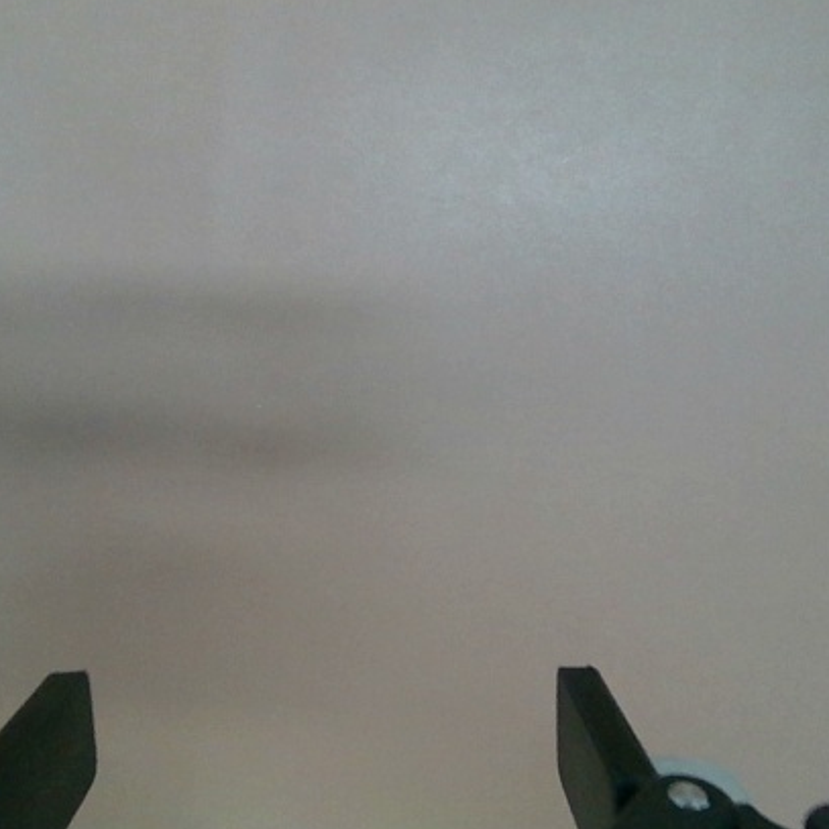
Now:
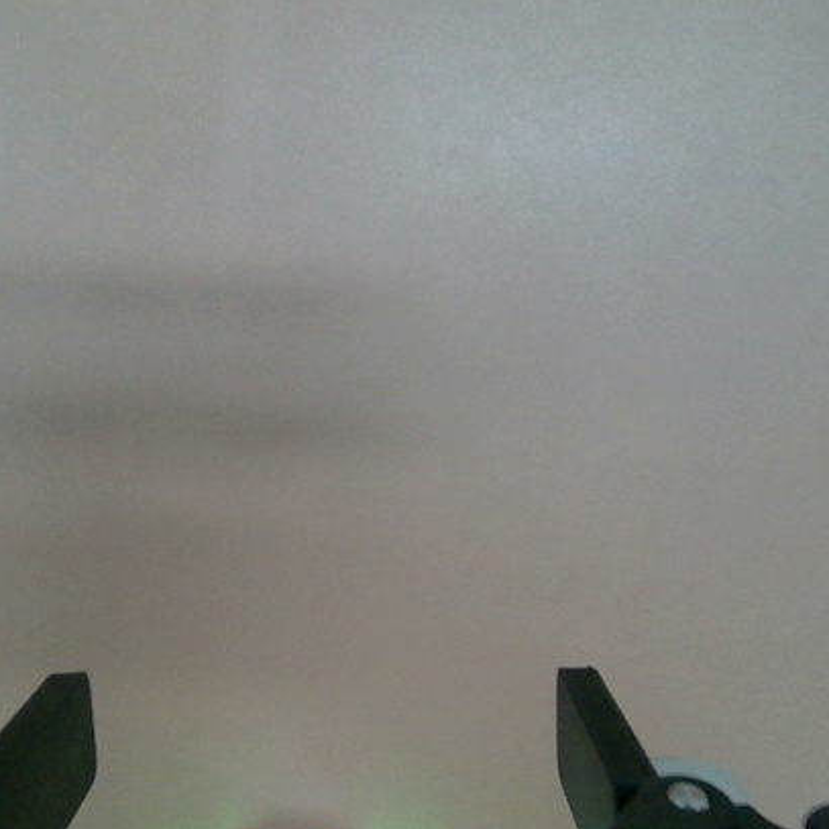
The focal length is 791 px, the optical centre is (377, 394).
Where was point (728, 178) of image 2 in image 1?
[743, 224]
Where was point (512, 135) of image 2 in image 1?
[519, 179]
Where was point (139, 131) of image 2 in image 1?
[132, 174]
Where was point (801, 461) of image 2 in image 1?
[820, 516]
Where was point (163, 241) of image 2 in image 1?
[157, 287]
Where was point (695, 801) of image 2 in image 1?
on the gripper
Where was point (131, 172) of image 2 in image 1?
[123, 216]
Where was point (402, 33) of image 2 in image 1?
[405, 75]
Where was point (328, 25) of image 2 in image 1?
[329, 66]
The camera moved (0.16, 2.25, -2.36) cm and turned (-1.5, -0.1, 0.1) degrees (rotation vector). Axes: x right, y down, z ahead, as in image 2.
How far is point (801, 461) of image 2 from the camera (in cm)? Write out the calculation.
Match in image 1: (820, 516)
Lens distortion: small
With the camera's turn undone = (820, 516) rotated by (1.5, 0.1, -0.1) degrees = (820, 494)
Shift in y = 494 - 461 = 33 px
Pixels from centre = 494 - 394 = 100 px
Depth = (focal length * move down - pixels from centre * move ahead) / shift = (791 * 2.25 - 100 * (-2.36)) / 33 = (1779.75 - (-236)) / 33 = 2015.75 / 33 = 61.1 cm
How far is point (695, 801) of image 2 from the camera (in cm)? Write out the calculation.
Match in image 1: it moves with the camera, so can't triangulate
Depth by eye ~ 10.2 cm
